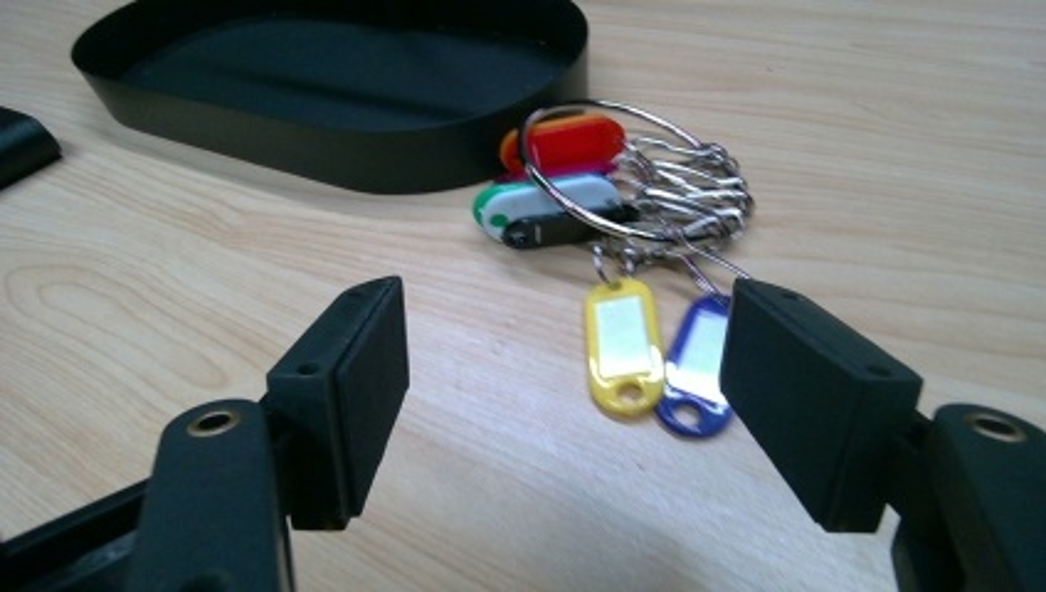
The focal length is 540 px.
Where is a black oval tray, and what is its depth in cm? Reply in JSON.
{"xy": [363, 94], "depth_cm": 28.4}
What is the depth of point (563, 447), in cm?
14.2
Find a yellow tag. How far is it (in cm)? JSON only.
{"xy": [625, 358], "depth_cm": 15.3}
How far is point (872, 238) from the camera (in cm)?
18.4
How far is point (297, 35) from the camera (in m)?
0.344
